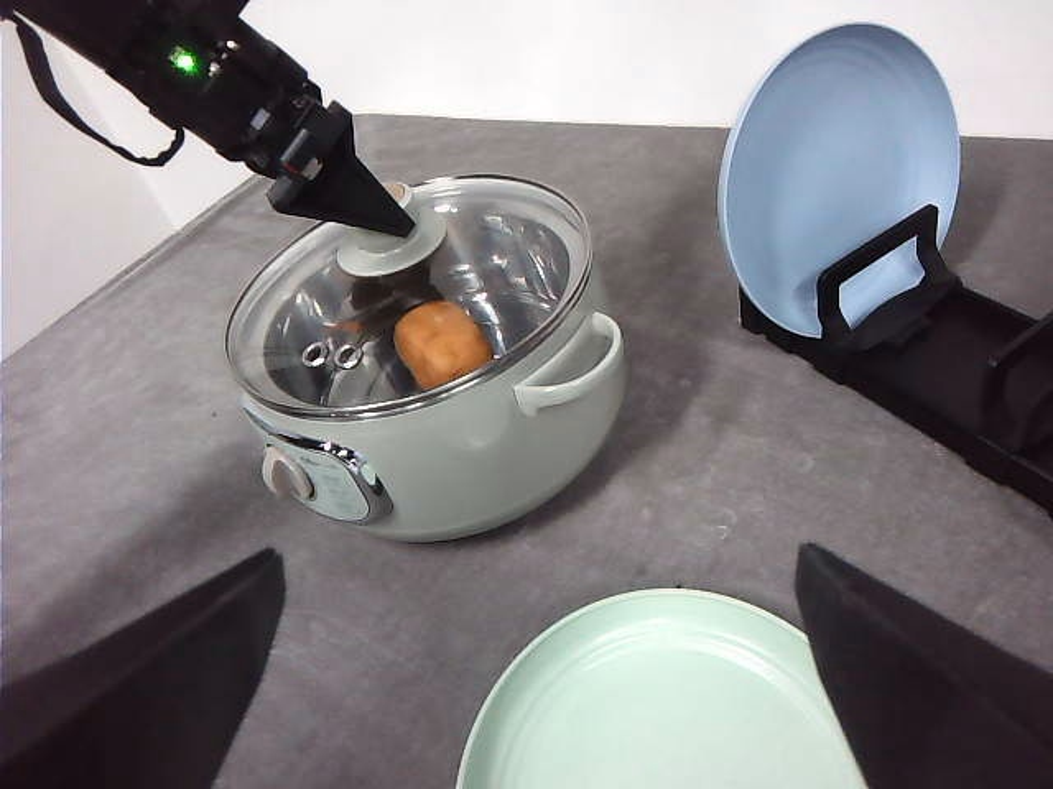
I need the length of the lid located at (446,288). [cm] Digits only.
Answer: 23.4
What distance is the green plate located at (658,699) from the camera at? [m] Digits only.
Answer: 0.380
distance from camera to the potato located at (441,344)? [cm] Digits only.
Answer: 48.6
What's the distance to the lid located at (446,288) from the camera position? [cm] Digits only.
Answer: 55.6
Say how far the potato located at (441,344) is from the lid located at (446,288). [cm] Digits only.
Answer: 8.4
